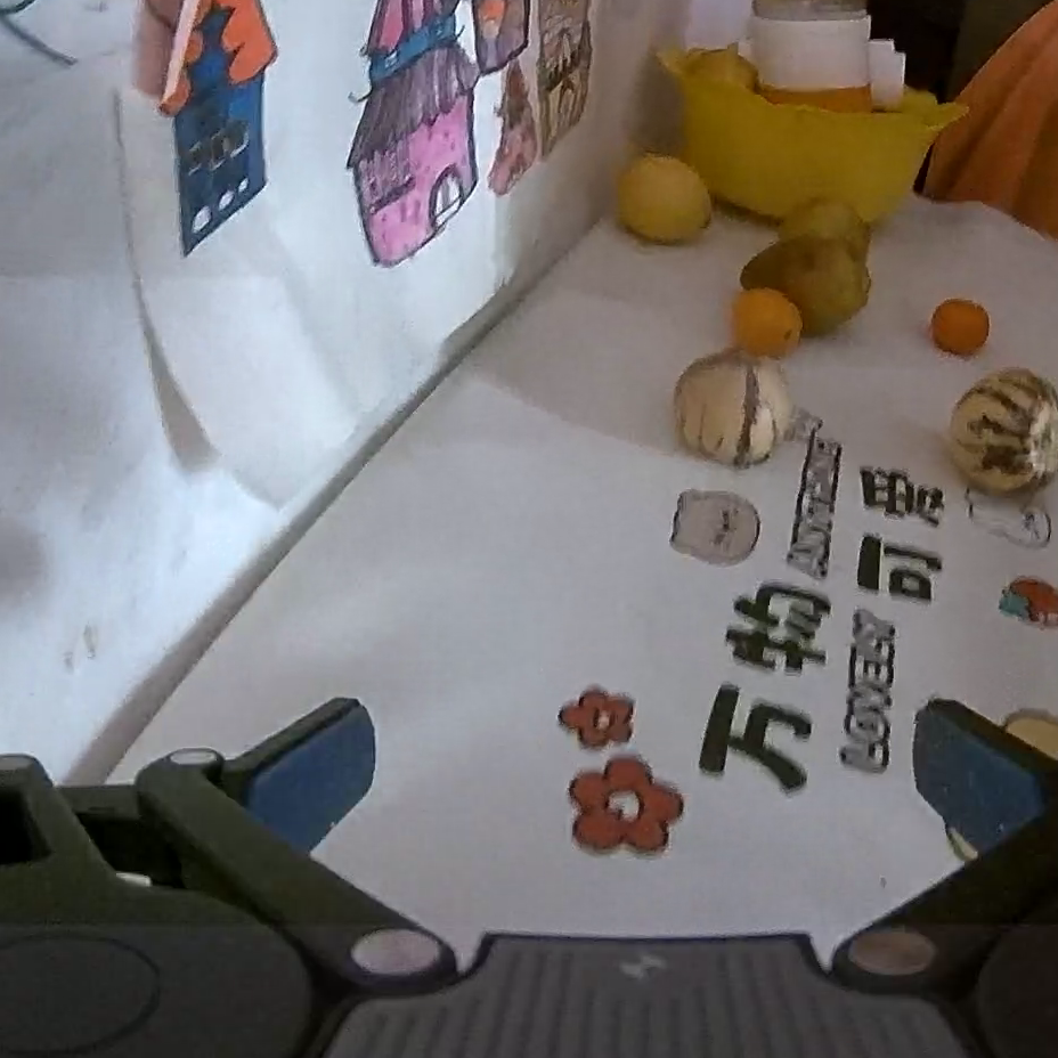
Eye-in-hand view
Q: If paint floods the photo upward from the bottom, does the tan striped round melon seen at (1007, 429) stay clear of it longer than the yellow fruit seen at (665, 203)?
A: No
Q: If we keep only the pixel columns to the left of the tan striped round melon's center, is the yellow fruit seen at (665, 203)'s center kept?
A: Yes
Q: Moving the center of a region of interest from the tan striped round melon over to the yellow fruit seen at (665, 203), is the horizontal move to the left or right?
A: Left
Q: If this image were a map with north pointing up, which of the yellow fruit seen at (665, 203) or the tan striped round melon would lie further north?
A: The yellow fruit
